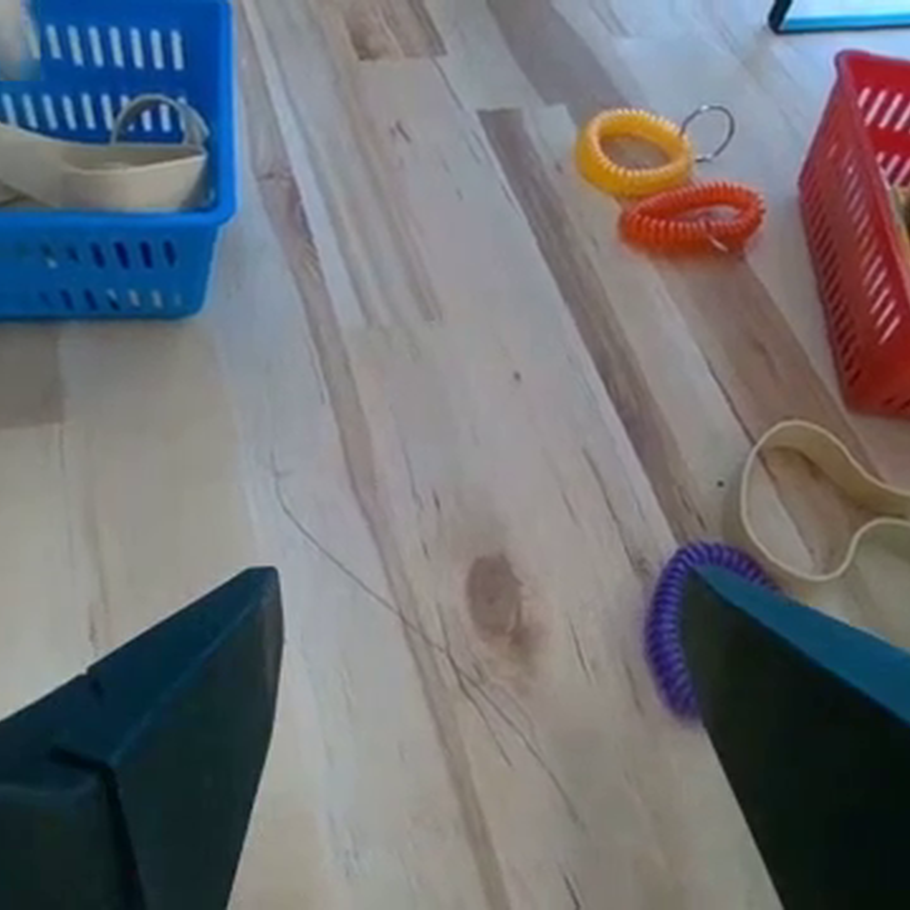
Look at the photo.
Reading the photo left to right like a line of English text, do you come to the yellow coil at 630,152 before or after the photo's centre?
After
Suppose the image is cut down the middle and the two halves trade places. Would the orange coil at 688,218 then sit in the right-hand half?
No
